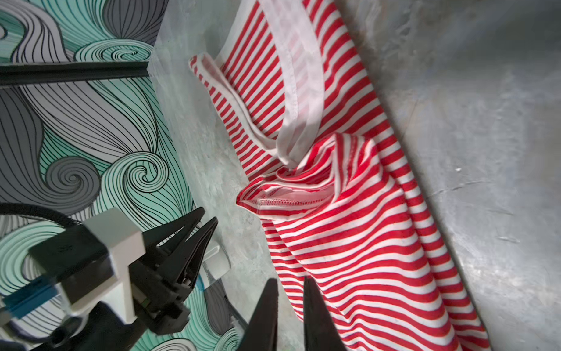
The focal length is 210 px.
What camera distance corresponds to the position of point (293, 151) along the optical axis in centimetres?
18.7

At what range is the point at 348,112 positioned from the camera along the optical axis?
0.457 ft

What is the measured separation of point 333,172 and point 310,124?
6.0cm

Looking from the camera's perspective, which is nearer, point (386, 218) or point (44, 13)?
point (386, 218)

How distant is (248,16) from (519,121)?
20.8 centimetres

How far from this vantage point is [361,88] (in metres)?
0.127

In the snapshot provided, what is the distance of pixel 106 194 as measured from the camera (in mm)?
563

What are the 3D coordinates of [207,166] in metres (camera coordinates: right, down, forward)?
(-0.149, -0.018, 0.433)

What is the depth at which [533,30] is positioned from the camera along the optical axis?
2.95 inches

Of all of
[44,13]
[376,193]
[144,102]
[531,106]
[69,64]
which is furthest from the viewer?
[144,102]

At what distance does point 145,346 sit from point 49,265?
706mm

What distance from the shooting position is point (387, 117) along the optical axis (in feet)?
0.418

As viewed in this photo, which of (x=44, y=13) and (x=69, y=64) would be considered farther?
(x=69, y=64)

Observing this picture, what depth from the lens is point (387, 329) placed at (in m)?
0.159

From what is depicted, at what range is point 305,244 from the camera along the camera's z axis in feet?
0.628

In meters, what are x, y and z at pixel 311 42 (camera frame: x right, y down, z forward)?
(0.023, -0.089, 0.144)

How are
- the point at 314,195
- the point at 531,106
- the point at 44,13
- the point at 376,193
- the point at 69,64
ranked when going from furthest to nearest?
the point at 69,64 > the point at 44,13 > the point at 314,195 > the point at 376,193 > the point at 531,106

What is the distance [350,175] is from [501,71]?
81 mm

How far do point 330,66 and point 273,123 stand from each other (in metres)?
0.090

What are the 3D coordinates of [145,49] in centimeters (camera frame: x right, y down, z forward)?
(-32.9, -28.8, 51.2)

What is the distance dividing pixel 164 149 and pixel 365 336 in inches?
25.85

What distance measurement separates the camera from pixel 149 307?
0.606 feet

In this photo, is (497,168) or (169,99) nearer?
(497,168)
